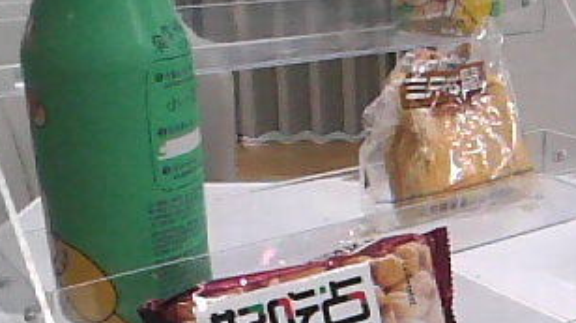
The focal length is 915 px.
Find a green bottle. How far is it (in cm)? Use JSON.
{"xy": [116, 93], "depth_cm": 34.8}
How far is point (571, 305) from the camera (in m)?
0.650
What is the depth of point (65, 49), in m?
0.342
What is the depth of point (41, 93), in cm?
35.1
